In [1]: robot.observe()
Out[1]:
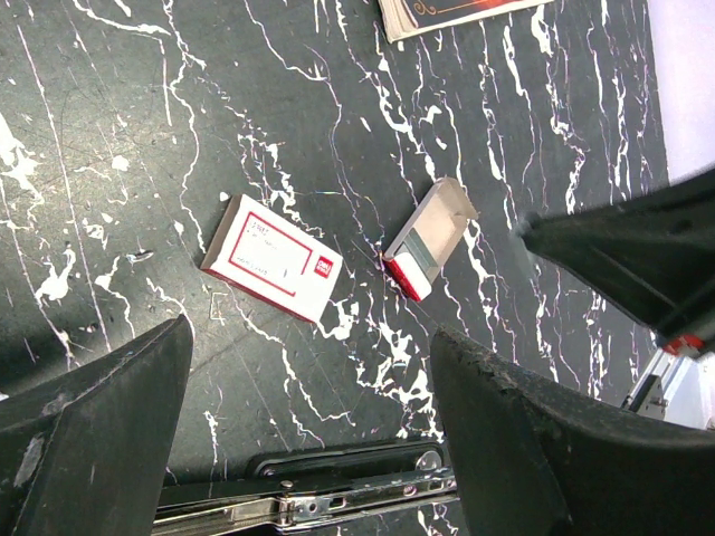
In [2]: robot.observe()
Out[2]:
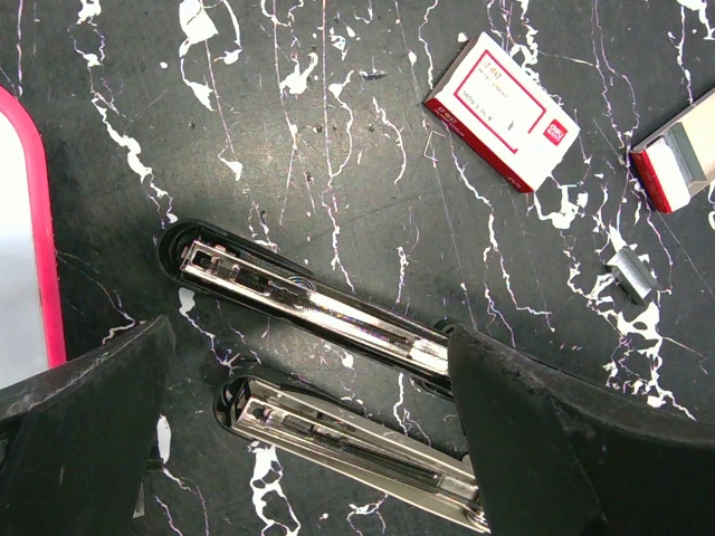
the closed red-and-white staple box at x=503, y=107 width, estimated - 4 centimetres
